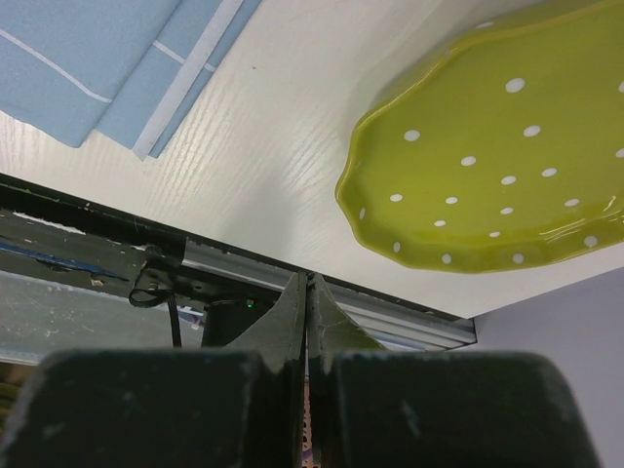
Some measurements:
Prompt: Which has the lower depth value, pixel (177, 339) or pixel (33, 178)?
(a) pixel (177, 339) (b) pixel (33, 178)
Response: b

Prompt: What's the distance from my viewpoint to pixel (129, 41)?
(a) 10 cm (b) 7 cm (c) 16 cm
Response: c

Prompt: please estimate depth for pixel (280, 59)
(a) 32 cm (b) 60 cm (c) 17 cm
Response: c

Prompt: What's the range from the camera to pixel (64, 340)?
(a) 107 cm (b) 215 cm (c) 54 cm
Response: c

